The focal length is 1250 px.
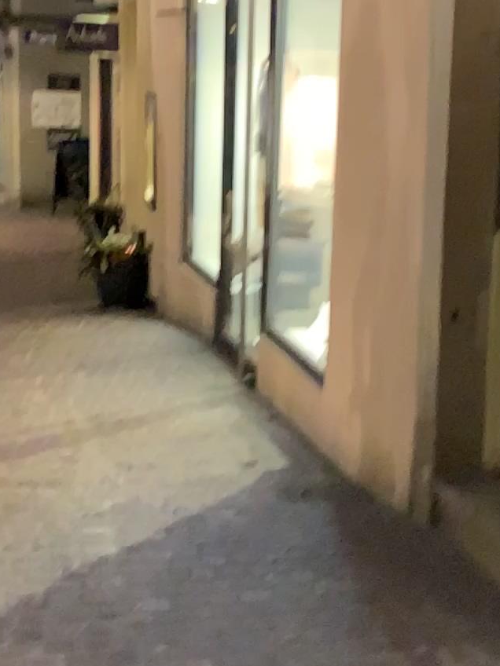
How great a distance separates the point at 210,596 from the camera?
3571mm

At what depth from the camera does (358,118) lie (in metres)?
4.74

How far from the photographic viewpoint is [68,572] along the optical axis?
3.77 metres

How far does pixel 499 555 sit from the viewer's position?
3.69m

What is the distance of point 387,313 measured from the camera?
4536 mm

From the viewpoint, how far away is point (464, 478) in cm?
433

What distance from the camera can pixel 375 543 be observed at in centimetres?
403
